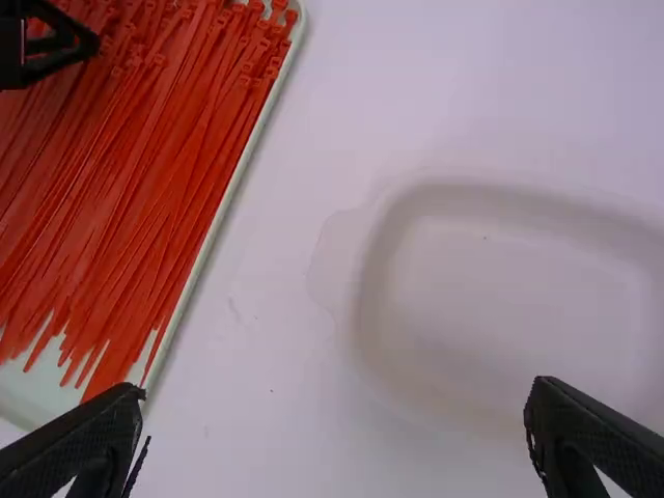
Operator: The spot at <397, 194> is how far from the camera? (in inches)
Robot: 9.4
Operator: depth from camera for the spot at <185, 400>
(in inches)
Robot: 10.6
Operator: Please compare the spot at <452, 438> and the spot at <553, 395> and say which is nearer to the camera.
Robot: spot at <553, 395>
